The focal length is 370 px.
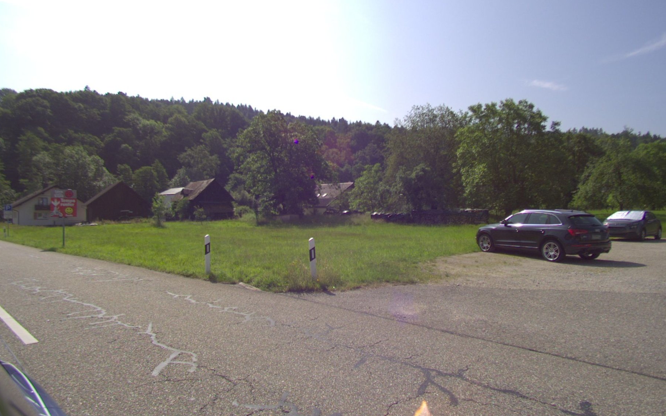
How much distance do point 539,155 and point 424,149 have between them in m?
13.0

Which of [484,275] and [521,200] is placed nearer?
[484,275]

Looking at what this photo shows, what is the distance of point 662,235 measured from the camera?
1943 cm

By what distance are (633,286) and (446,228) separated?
29.1m

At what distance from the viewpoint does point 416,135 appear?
49889 millimetres

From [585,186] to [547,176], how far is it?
17173 mm

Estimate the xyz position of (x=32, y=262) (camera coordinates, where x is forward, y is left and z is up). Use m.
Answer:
(12.47, 10.39, -1.84)

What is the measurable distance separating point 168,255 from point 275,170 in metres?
37.4

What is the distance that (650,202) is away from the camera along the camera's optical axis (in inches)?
1605

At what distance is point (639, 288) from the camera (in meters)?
7.23

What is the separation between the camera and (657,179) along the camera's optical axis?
3917 cm

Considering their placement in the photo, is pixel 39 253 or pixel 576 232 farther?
pixel 39 253

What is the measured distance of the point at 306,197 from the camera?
55.4 meters

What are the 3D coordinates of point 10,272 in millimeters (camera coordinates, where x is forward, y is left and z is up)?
(9919, 8897, -1719)

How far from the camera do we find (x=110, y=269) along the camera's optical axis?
10.7 m

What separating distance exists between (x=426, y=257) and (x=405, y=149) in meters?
34.9

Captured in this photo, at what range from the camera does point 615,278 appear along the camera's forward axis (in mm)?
8378

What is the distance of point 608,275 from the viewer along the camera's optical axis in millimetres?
8977

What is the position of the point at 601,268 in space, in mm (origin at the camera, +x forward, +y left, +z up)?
(10346, -7469, -1640)

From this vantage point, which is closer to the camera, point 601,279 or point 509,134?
point 601,279

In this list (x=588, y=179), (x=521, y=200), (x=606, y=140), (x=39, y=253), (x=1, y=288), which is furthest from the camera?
(x=588, y=179)

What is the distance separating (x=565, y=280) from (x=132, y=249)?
18.7m

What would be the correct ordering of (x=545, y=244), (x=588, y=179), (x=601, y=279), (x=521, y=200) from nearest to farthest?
(x=601, y=279) → (x=545, y=244) → (x=521, y=200) → (x=588, y=179)
